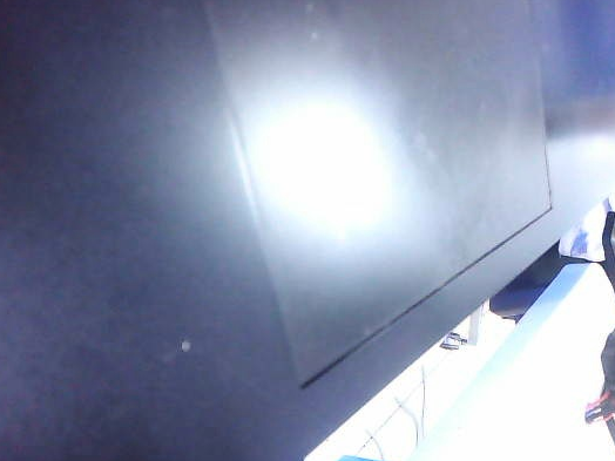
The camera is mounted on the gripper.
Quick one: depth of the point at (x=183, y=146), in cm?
Around 6.9 centimeters.
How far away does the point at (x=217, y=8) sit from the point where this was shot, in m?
Roughly 0.073 meters.
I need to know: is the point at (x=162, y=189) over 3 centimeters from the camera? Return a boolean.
True
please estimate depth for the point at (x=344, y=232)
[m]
Its depth is about 0.091 meters.
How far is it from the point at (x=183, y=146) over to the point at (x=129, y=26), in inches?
Close to 0.6 inches.
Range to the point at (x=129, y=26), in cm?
It's roughly 6.4 centimeters from the lens.
